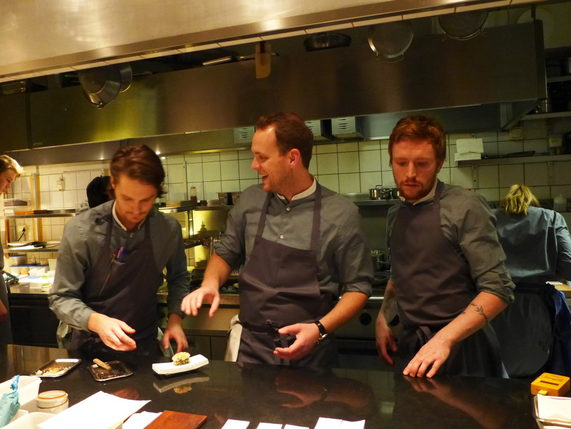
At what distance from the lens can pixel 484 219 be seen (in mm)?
1825

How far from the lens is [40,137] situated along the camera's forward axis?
3.90m

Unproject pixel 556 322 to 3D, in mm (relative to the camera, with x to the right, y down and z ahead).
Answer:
(1663, 665, 3169)

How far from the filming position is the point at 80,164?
201 inches

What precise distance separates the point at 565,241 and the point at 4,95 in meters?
4.38

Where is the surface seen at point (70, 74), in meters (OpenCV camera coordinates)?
(-1.73, -1.13, 3.95)

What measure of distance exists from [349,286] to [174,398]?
77 cm

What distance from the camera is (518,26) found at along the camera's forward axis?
284 cm

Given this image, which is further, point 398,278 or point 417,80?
point 417,80

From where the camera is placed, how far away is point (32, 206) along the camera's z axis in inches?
212

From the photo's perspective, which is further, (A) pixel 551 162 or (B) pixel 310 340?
(A) pixel 551 162

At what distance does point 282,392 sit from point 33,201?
4.81 meters

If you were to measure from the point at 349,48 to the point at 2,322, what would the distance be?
9.64 ft

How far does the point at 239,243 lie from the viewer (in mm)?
2159

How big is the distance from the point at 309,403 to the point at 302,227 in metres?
0.74

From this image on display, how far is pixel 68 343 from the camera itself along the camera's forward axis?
6.87ft

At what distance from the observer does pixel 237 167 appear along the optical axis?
471 centimetres

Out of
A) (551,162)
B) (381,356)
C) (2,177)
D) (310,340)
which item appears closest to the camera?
(310,340)

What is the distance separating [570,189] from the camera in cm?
430

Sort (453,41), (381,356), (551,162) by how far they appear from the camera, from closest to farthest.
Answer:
1. (381,356)
2. (453,41)
3. (551,162)

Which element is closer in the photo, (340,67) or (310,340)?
(310,340)

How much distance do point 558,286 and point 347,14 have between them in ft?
8.77

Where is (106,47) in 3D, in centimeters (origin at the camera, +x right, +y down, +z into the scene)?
(-74, -69, 204)
